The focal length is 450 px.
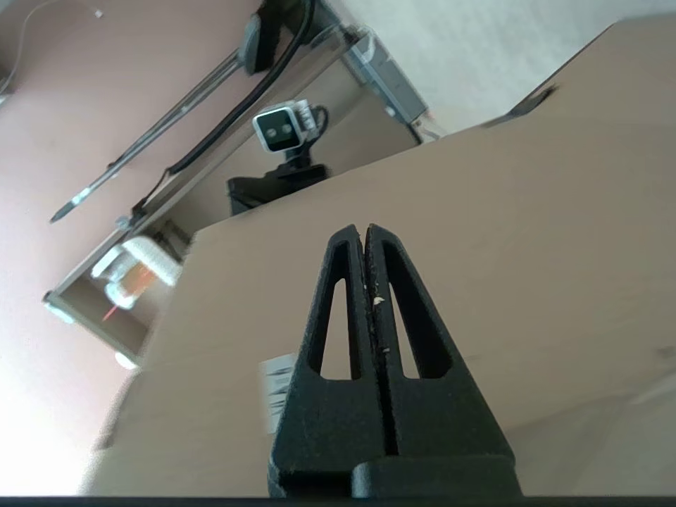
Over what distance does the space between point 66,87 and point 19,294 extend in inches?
27.03

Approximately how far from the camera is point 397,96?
3.353 feet

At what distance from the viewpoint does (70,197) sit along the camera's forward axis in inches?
53.90

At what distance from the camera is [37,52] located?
1.225 m

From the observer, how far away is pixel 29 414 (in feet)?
5.196

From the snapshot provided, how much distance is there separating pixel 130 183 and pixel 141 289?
33.6 cm

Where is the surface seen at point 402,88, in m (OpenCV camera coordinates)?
(0.141, -0.368, 1.017)

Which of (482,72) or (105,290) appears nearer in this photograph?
(482,72)

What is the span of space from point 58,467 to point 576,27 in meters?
2.070

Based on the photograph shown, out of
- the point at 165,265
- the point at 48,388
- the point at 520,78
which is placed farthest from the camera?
the point at 48,388

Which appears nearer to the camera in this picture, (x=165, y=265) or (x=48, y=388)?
(x=165, y=265)

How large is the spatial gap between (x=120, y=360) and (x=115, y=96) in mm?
847

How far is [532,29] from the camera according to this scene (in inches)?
21.16

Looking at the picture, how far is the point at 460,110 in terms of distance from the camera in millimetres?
870

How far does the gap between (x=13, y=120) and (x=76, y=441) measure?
1.160m

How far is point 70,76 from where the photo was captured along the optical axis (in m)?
1.259

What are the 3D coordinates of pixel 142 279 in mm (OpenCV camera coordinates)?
(-575, 76, 1308)

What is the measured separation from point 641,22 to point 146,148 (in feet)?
4.175

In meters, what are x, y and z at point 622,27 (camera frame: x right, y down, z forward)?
(0.257, -0.205, 0.416)

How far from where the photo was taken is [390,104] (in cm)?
104.9

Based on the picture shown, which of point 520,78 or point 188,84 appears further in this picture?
point 188,84

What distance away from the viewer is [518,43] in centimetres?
57.6

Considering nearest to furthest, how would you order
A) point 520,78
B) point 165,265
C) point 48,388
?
point 520,78, point 165,265, point 48,388
